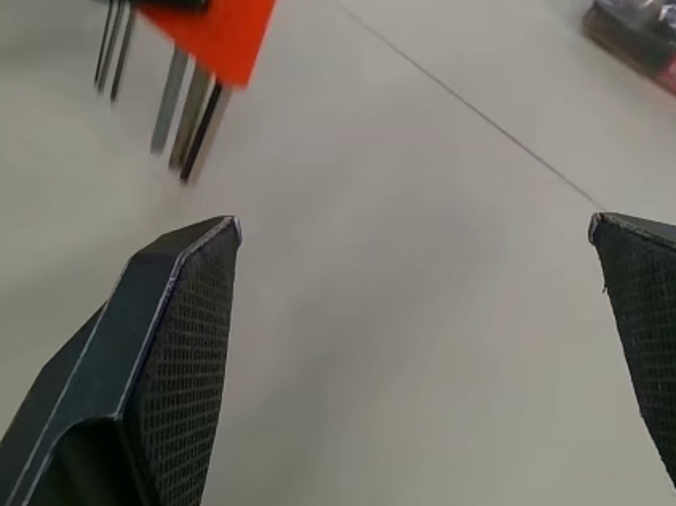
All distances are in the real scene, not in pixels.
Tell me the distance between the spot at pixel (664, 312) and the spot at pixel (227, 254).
6.1 cm.
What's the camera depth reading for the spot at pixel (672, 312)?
7.9 cm.
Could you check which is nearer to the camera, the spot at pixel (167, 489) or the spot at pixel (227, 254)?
The spot at pixel (167, 489).
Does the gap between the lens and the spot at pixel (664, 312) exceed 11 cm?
No.
